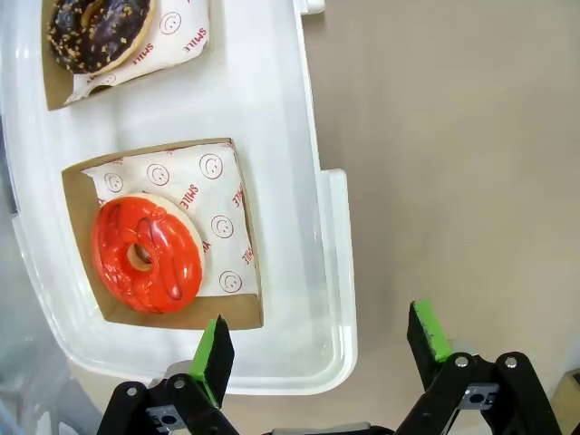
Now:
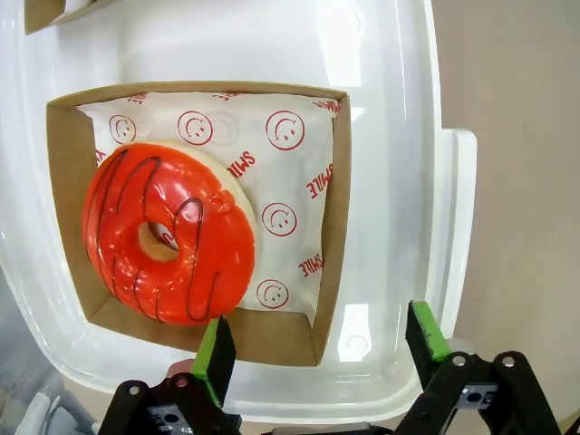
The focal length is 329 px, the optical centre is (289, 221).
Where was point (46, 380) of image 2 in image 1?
[59, 371]
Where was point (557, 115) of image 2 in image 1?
[440, 144]
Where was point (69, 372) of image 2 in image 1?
[79, 359]
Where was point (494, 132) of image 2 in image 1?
[378, 165]
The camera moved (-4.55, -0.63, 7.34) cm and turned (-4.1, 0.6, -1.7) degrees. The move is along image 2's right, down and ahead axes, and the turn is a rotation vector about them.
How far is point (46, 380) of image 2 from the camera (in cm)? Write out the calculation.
Match in image 1: (59, 371)
Lens distortion: too large to triangulate
Estimated depth ≈ 23.8 cm
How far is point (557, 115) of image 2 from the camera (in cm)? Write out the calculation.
Match in image 1: (440, 144)
Lens distortion: too large to triangulate
Estimated depth ≈ 13.3 cm
